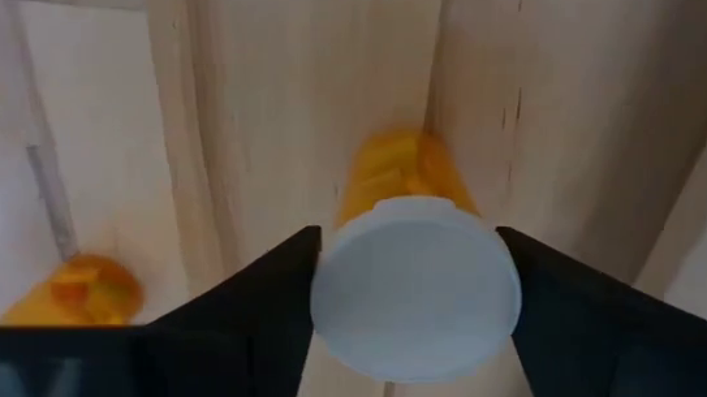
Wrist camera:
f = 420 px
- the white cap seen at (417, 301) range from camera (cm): 8.3
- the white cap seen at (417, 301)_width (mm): 41
